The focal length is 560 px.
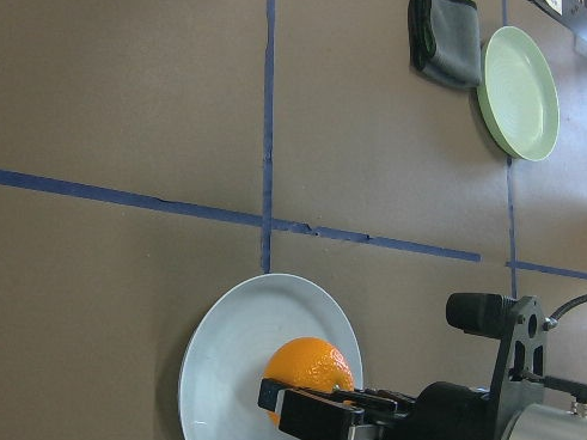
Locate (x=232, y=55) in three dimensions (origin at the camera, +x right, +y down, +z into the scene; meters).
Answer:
(-0.054, -0.145, 0.495)

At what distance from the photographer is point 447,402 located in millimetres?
327

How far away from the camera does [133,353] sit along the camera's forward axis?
399 mm

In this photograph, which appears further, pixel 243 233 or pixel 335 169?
pixel 335 169

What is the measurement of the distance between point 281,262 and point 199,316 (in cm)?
9.6

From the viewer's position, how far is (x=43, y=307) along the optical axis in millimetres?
365

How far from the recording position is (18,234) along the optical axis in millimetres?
362

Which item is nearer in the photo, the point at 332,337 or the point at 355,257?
the point at 332,337

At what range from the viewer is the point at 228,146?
479 millimetres

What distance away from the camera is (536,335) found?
320mm

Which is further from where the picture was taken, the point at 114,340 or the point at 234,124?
the point at 234,124

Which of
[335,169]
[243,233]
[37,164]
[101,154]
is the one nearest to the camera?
[37,164]

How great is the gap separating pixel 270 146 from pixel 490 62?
1.317 ft

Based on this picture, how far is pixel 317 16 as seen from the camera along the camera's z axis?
1.867ft

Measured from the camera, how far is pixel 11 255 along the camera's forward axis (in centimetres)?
35.7

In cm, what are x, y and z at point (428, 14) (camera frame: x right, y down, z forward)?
(15.6, -23.7, 65.9)

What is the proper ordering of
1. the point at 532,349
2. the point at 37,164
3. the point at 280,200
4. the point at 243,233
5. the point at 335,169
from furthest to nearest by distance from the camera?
the point at 335,169 > the point at 280,200 > the point at 243,233 > the point at 37,164 > the point at 532,349

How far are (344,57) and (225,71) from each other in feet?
0.51

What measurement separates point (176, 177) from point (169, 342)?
0.13m

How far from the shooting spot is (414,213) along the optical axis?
2.038ft

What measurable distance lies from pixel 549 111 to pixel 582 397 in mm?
607

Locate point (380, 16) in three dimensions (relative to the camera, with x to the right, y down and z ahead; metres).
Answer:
(0.097, -0.227, 0.632)
